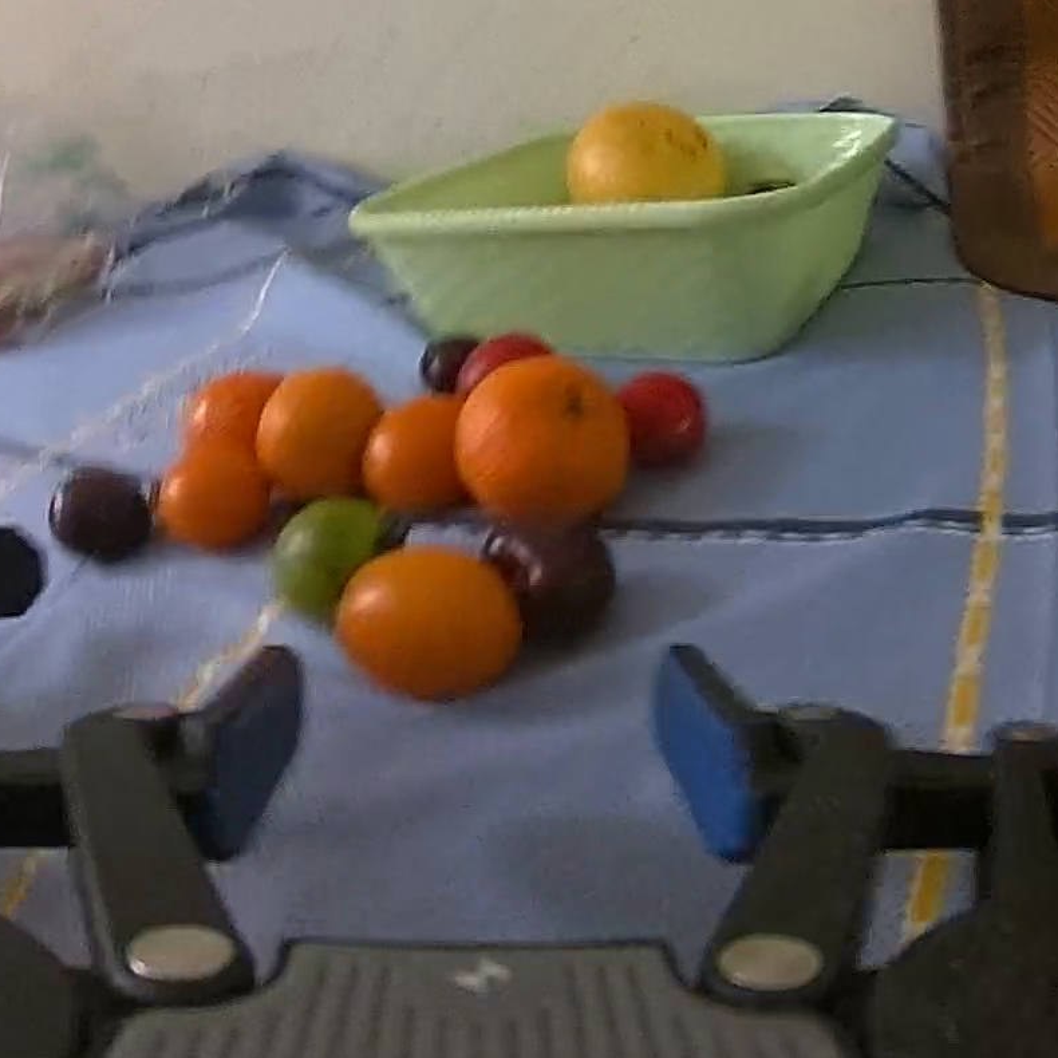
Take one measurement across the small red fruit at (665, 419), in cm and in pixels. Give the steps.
True span ~ 2.5 cm
Opposite edges: (653, 372), (678, 465)
Apparent span = sqrt((678 - 653)**2 + (465 - 372)**2) = 96 px
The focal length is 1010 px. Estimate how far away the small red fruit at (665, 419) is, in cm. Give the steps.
Distance = focal length * true span / apparent span = 1010 * 2.5 / 96 = 26.3 cm
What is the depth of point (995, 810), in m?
0.073
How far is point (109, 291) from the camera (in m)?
0.550
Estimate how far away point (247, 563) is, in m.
0.262
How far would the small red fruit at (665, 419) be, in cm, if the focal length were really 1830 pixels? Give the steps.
Distance = focal length * true span / apparent span = 1830 * 2.5 / 96 = 47.7 cm
